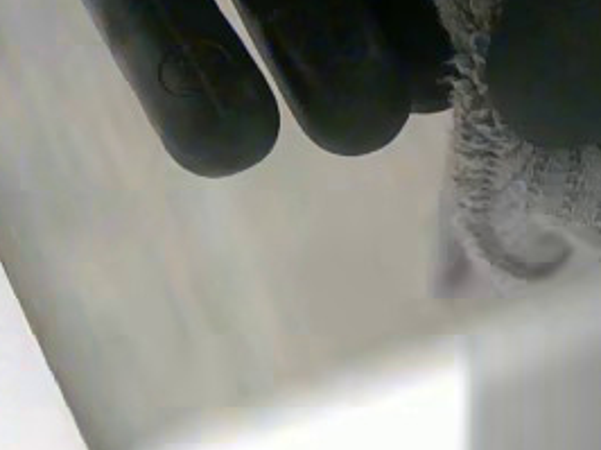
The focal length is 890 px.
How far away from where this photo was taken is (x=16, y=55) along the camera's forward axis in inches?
23.38

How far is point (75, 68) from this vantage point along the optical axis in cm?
59.1

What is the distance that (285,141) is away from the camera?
58.5cm

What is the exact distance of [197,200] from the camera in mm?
599

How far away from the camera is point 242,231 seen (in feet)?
1.969

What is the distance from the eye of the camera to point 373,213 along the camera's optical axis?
0.586 meters

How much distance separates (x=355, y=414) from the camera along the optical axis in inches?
23.22

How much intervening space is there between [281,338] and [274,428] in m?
0.064

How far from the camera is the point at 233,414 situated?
0.629 metres

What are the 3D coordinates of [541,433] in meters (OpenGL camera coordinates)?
(0.124, -0.107, -0.452)

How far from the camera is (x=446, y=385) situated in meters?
0.572

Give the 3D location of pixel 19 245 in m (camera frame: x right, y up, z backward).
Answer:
(-0.179, -0.012, -0.619)

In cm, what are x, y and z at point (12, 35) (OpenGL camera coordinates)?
(-17.9, 12.1, -59.1)
